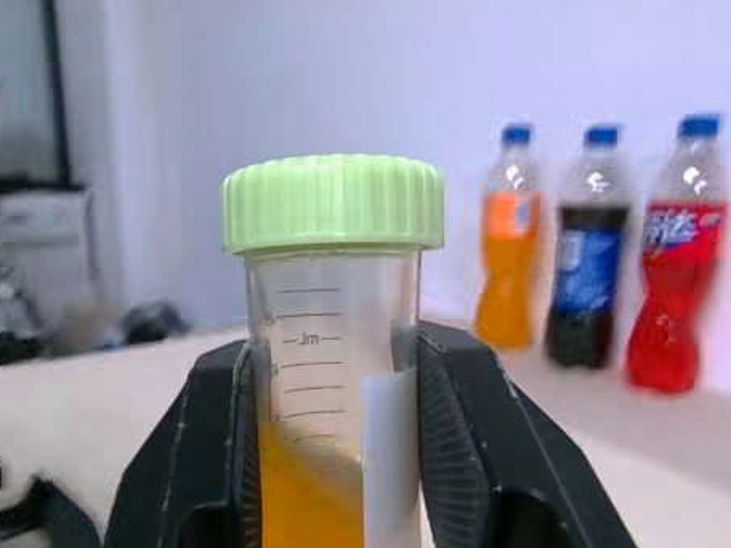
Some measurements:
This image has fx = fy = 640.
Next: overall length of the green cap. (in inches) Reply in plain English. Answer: I make the green cap about 1.2 in.
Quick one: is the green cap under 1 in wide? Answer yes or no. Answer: yes
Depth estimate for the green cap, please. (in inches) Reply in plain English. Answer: I'd say 3.2 in.
